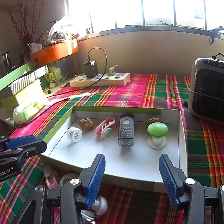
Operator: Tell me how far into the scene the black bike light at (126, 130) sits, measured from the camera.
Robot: Around 0.210 m
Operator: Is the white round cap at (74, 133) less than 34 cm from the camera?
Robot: Yes
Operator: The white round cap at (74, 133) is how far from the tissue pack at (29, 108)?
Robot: Around 0.260 m
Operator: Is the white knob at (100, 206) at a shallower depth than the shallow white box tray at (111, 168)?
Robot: Yes
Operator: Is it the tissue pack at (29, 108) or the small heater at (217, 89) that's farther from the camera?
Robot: The tissue pack
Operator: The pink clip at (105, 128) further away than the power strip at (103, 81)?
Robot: No
